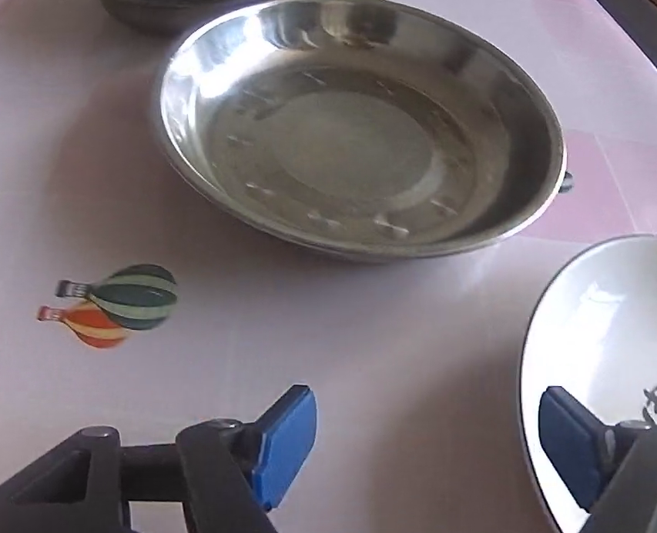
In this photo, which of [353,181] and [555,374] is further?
[353,181]

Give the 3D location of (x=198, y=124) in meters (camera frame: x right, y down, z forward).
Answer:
(-0.062, -0.066, 0.260)

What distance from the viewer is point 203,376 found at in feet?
0.665

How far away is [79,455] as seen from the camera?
0.287 feet

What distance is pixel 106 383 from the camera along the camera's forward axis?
7.68 inches

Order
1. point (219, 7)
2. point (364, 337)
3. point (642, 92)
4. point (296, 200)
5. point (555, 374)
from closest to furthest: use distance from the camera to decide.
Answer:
point (555, 374) → point (364, 337) → point (296, 200) → point (219, 7) → point (642, 92)

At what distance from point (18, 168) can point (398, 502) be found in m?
0.226

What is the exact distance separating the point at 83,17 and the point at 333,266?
0.255 m

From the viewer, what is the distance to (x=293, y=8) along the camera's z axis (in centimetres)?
29.8

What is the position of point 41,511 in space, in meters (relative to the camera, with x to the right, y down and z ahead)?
(-0.042, 0.034, 0.069)

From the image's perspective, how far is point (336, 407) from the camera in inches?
7.93

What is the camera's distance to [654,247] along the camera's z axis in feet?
0.727

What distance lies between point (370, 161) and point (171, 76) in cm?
10.6

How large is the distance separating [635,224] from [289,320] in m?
0.198

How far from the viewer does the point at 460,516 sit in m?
0.179

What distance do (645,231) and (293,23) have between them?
0.229 m

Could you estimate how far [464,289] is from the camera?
241 millimetres

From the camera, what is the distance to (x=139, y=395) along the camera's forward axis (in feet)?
0.638

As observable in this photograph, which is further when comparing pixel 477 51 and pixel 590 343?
pixel 477 51

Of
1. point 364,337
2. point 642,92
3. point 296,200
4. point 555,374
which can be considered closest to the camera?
point 555,374

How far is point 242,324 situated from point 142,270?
48 mm

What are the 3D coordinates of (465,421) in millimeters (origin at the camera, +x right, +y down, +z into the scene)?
(49, 58, 203)
